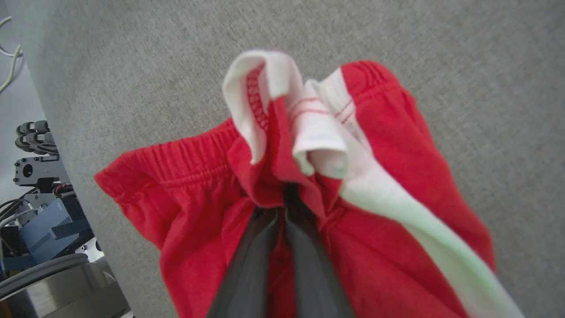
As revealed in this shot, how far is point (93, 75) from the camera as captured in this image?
13.9cm

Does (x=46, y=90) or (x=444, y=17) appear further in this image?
(x=46, y=90)

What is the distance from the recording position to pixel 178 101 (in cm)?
12.4

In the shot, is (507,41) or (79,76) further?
(79,76)

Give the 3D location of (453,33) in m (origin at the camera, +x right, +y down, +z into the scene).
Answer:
(0.086, -0.063, 0.105)

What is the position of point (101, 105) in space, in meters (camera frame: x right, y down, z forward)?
(-0.119, -0.035, 0.140)

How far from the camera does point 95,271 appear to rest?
0.962 ft

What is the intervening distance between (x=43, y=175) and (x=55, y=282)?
0.747 feet

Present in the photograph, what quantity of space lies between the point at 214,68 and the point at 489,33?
0.472ft

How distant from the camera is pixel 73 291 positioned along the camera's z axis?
0.255 metres

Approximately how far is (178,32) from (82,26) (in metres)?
0.080

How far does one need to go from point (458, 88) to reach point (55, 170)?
55.1 centimetres

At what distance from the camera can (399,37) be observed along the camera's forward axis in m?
0.107

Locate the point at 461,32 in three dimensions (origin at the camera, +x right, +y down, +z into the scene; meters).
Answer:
(0.091, -0.064, 0.105)

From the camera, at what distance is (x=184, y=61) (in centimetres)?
12.3

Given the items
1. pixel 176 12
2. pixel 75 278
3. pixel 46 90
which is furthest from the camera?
pixel 75 278

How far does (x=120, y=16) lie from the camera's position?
13.4cm

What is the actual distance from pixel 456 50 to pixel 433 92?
0.025 metres

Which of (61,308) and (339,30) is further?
(61,308)

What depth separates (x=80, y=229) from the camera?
0.348 meters

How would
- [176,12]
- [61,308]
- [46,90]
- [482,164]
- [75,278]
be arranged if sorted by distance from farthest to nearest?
[75,278]
[61,308]
[46,90]
[176,12]
[482,164]

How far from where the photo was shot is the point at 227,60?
118 mm

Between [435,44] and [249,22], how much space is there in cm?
9.7
